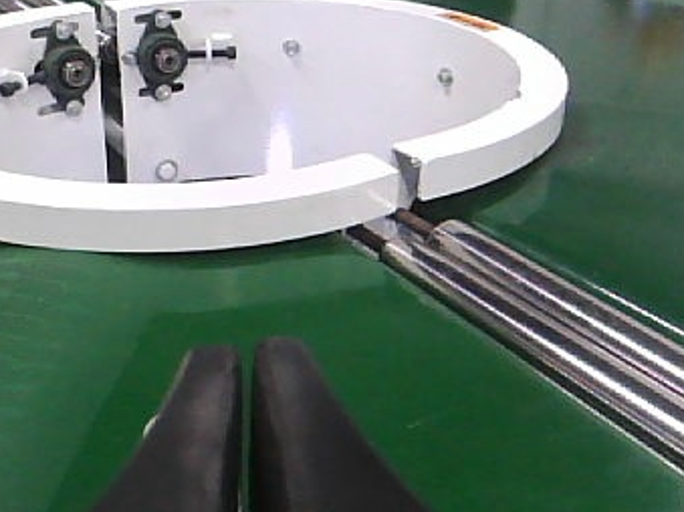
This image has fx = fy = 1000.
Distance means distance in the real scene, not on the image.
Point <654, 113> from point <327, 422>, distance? 89.8 cm
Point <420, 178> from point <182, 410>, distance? 61.4 cm
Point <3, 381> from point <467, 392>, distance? 24.6 cm
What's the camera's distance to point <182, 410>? 10.8 cm
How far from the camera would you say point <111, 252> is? 64.7 cm
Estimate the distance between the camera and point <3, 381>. 52.5 cm
